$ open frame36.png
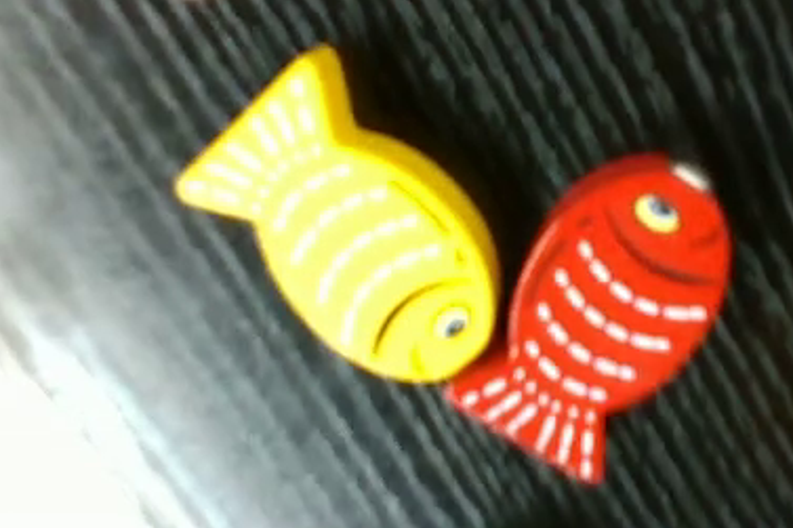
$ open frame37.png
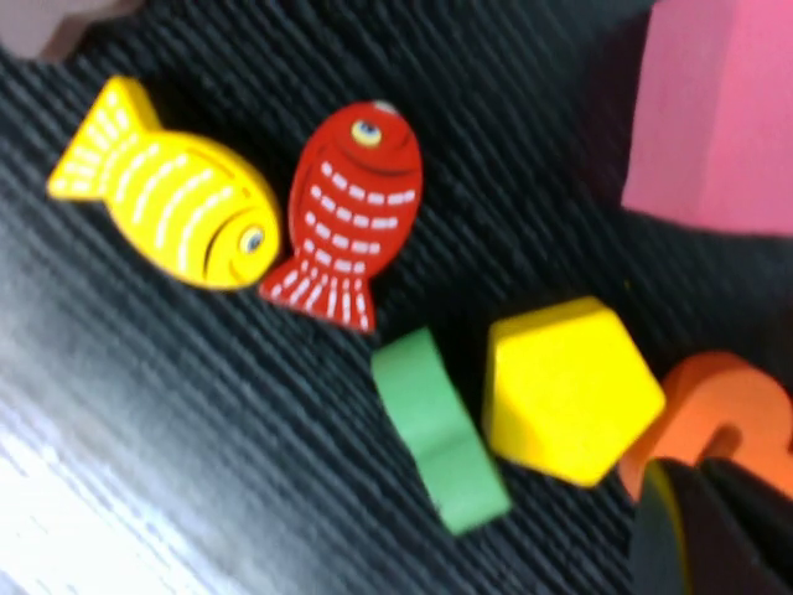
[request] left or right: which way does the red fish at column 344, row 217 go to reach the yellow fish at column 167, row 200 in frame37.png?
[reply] Left
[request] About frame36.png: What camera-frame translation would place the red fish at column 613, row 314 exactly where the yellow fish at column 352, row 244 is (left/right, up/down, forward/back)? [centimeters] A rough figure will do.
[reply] 3 centimeters left, 1 centimeter up, 0 centimeters back
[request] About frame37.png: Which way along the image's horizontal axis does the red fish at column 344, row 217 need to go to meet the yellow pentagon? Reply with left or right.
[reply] Right
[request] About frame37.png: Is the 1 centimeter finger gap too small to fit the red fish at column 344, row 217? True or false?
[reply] True
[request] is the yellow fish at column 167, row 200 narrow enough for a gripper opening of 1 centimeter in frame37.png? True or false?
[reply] False
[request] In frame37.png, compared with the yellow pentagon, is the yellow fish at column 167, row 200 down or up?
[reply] Up
